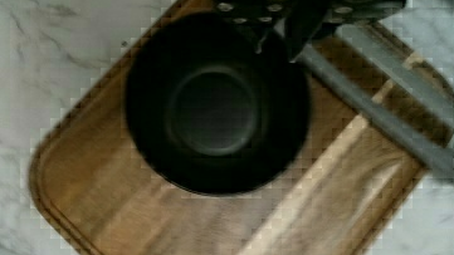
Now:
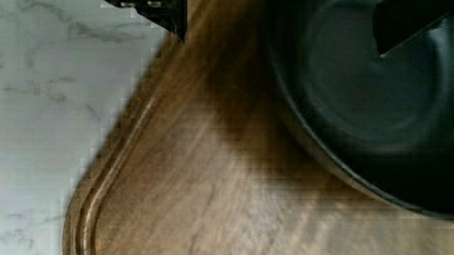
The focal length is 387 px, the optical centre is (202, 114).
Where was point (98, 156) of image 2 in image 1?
[57, 126]
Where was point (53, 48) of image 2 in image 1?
[52, 64]
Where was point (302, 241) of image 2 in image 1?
[150, 195]
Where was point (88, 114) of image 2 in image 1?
[61, 103]
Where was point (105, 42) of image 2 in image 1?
[80, 66]
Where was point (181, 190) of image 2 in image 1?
[94, 153]
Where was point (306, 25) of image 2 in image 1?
[184, 80]
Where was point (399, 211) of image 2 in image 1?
[209, 193]
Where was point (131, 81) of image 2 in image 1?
[88, 90]
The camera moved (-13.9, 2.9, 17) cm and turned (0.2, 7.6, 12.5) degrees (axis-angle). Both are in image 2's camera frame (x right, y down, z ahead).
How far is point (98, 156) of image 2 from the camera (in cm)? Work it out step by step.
Same point in image 1: (57, 126)
Lens distortion: small
With the camera's turn undone = (57, 126) rotated by (-0.2, -7.6, -12.5) degrees = (2, 167)
Parallax in x = 2 - 98 = -96 px
Pixels from centre = 2 - 202 = -200 px
Depth = (focal length * move right - pixels from centre * move ahead) / parallax = (387 * (-13.9) - (-200) * 17) / (-96) = (-5379.3 - (-3400)) / (-96) = -1979.3 / (-96) = 20.6 cm
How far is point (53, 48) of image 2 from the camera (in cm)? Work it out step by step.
Same point in image 1: (52, 64)
Lens distortion: small
With the camera's turn undone = (52, 64) rotated by (-0.2, -7.6, -12.5) degrees = (-18, 104)
Parallax in x = -18 - 53 = -71 px
Pixels from centre = -18 - 202 = -220 px
Depth = (focal length * move right - pixels from centre * move ahead) / parallax = (387 * (-13.9) - (-220) * 17) / (-71) = (-5379.3 - (-3740)) / (-71) = -1639.3 / (-71) = 23.1 cm
